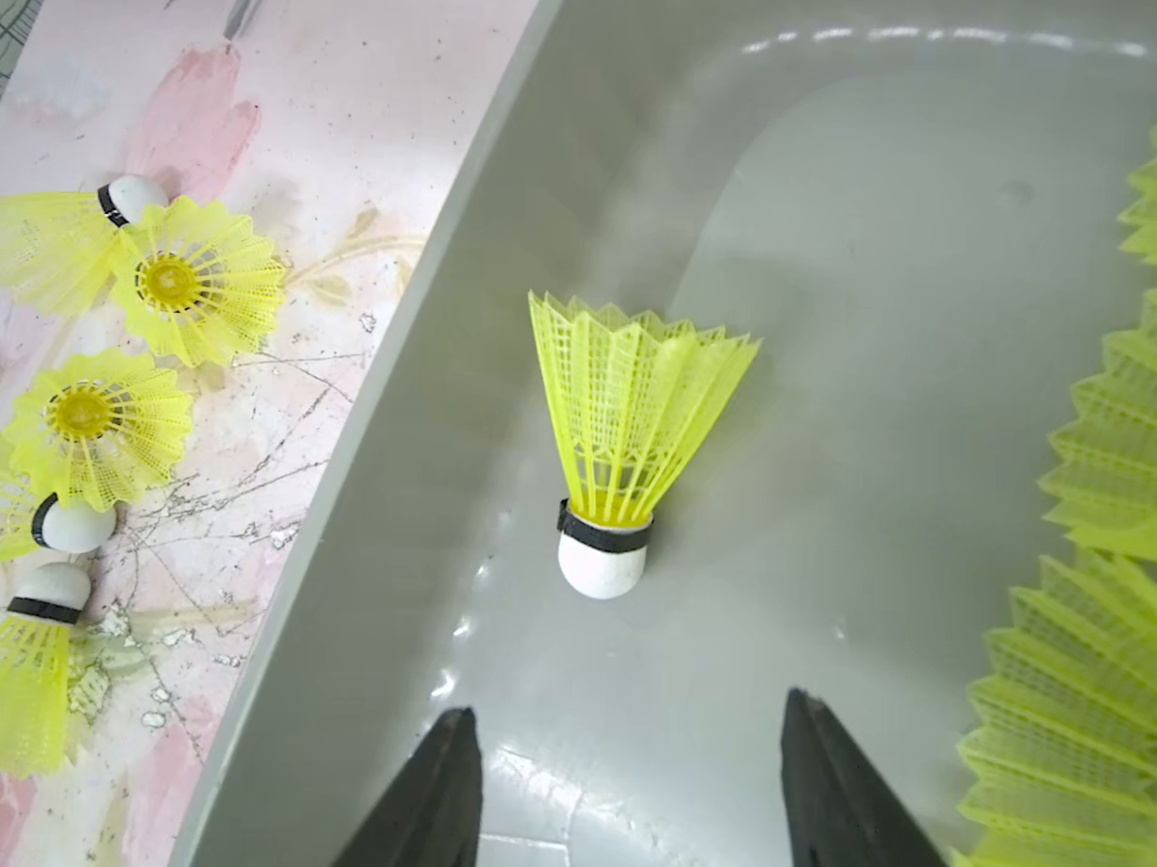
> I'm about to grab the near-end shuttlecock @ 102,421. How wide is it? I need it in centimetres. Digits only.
8.3
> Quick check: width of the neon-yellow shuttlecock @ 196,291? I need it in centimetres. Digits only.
7.2
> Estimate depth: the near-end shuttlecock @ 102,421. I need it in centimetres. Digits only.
31.1
